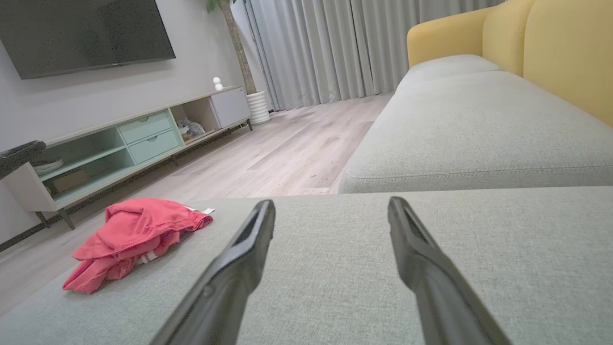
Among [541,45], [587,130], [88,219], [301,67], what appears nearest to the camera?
[587,130]

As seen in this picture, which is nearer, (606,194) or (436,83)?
(606,194)

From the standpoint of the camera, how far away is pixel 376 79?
342.9 cm

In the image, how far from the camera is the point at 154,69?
2.572 metres

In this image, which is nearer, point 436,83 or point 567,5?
point 567,5

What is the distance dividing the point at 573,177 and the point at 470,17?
90.25 inches

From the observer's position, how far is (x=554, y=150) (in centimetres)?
44.6

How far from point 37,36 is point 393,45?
3.060 metres

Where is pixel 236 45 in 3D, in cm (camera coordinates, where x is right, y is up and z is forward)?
(-75.3, 137.9, 317.8)

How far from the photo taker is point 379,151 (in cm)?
62.9

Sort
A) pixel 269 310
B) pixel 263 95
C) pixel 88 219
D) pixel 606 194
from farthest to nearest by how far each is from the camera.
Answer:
1. pixel 263 95
2. pixel 88 219
3. pixel 606 194
4. pixel 269 310

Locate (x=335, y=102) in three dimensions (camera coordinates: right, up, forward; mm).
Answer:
(370, 873, 3567)

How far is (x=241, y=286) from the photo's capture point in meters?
0.074

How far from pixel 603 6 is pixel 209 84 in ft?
10.221

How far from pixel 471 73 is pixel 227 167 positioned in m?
1.627

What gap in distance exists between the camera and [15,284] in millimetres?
1262

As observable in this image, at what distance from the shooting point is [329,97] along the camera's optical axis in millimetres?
3747

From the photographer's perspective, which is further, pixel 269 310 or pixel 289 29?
pixel 289 29

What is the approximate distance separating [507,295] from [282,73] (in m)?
3.948

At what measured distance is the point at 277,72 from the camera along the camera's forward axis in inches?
152.19

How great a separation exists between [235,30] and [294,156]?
1.966 meters

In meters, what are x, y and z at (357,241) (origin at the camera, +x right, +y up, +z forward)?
(0.056, -0.076, 0.301)

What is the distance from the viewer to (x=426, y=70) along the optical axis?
175.5cm
